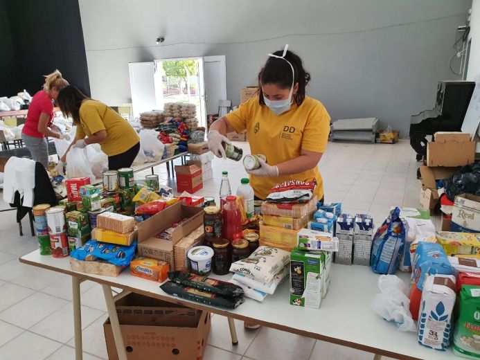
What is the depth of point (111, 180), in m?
1.829
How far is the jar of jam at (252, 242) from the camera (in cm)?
147.9
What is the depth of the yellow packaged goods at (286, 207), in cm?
143.8
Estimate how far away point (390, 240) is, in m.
1.394
